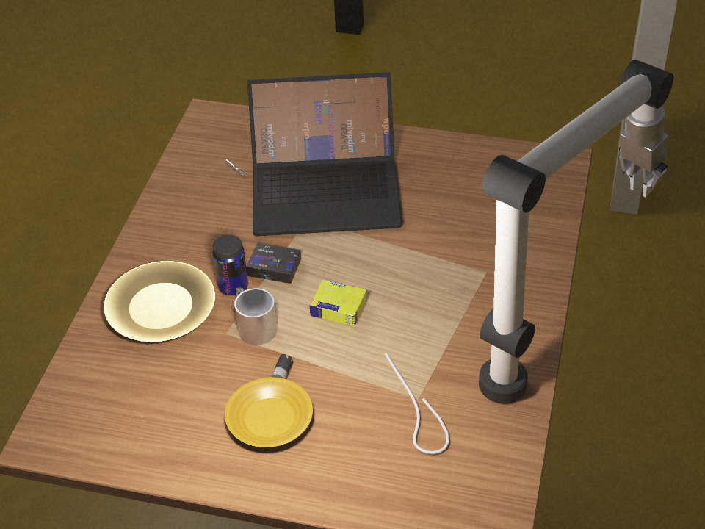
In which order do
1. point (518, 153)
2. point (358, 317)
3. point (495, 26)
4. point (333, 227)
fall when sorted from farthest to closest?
point (495, 26) > point (518, 153) > point (333, 227) > point (358, 317)

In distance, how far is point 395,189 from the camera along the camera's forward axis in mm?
2553

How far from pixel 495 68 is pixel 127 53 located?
4.552ft

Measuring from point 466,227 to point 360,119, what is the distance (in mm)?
343

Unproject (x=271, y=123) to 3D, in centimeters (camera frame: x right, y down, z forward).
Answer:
(-17.5, -30.5, 260.0)

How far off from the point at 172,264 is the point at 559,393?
137.9 cm

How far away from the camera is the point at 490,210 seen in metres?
2.52

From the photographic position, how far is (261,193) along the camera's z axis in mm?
2557

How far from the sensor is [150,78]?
14.604 ft

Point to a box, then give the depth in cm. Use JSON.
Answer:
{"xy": [274, 263], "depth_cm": 238.5}

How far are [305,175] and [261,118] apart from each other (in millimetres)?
154

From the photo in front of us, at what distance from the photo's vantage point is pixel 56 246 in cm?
383.3

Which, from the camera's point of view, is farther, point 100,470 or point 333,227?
point 333,227

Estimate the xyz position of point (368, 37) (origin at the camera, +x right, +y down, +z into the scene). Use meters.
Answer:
(0.060, -0.863, 4.597)

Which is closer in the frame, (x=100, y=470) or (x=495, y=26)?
(x=100, y=470)

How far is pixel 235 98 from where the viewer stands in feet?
14.28

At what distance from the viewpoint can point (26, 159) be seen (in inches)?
163.08

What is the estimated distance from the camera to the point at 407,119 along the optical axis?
4238mm
